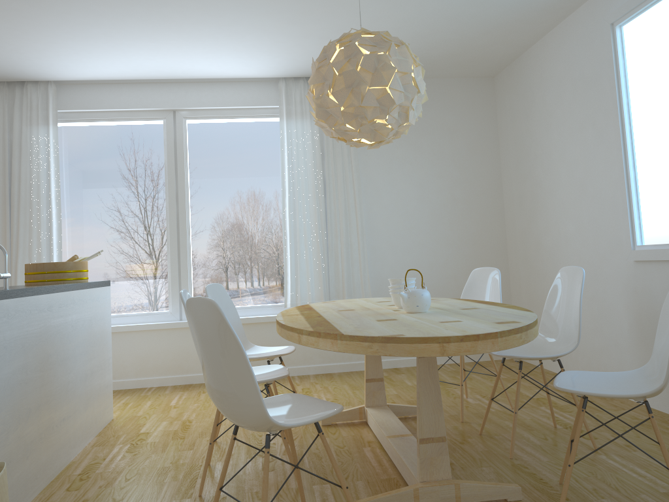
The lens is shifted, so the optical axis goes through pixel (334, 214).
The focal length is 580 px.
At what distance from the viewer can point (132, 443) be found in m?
3.38

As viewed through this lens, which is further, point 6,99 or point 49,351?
point 6,99

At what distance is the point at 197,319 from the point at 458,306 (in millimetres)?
1541

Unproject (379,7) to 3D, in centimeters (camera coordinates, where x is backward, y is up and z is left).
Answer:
(-395, 141, -31)

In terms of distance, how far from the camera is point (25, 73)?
15.9ft

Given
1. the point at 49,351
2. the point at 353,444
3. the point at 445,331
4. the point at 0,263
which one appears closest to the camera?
the point at 445,331

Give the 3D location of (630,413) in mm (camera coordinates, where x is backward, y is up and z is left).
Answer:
(-3442, -1184, -1760)

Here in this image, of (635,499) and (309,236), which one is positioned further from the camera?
(309,236)

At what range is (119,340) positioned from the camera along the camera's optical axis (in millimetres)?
5019

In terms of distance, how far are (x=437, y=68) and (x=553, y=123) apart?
1.25 m

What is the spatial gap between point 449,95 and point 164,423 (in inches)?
150

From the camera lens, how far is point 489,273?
3.93 meters

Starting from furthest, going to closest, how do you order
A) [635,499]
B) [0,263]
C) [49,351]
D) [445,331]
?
[0,263]
[49,351]
[635,499]
[445,331]

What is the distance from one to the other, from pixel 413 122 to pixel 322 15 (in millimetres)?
1439

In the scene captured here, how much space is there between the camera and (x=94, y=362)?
11.9ft

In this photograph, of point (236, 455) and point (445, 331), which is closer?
point (445, 331)

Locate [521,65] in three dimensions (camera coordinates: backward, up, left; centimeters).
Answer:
(-507, 130, -164)

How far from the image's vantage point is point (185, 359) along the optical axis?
5.07m

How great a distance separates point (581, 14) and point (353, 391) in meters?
3.22

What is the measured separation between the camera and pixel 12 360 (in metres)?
2.46

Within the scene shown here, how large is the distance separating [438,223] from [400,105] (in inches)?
107

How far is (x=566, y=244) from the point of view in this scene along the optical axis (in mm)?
4439

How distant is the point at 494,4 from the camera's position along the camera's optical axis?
4001mm
